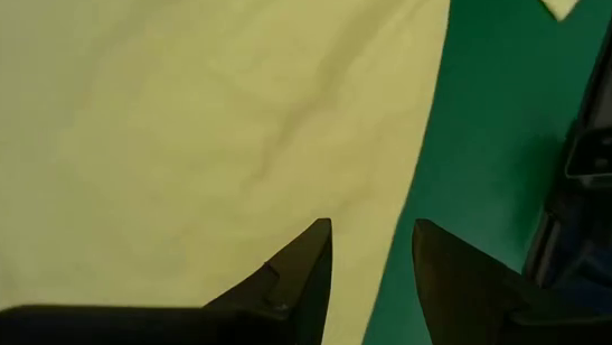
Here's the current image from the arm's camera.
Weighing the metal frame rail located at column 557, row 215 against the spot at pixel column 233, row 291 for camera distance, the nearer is the spot at pixel column 233, row 291.
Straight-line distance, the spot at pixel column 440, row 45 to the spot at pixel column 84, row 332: 24.9 centimetres.
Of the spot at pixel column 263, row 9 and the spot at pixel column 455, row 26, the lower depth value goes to the spot at pixel column 263, row 9.
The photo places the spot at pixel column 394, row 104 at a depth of 21.7 centimetres.
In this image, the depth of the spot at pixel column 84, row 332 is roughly 3.7 centimetres.
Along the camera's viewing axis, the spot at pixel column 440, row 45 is 23.6 centimetres out.
